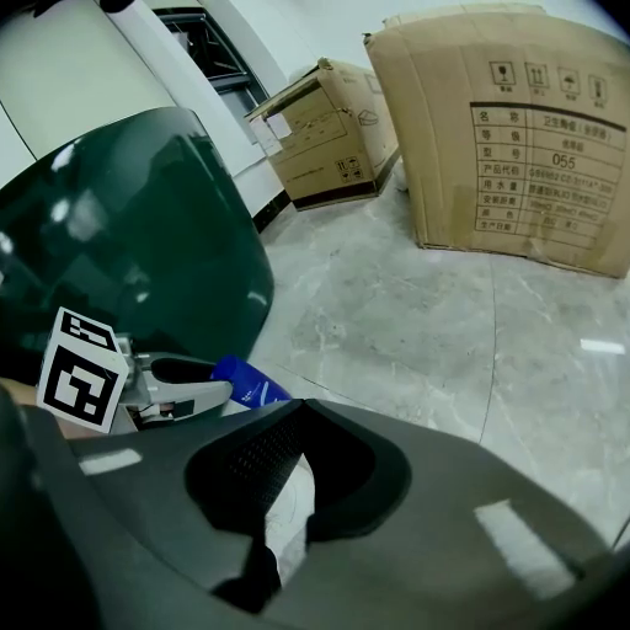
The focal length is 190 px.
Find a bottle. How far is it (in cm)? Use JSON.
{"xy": [247, 382], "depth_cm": 21.9}
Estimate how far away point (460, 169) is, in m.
0.213
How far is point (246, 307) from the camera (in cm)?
43.2
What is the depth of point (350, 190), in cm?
68.5
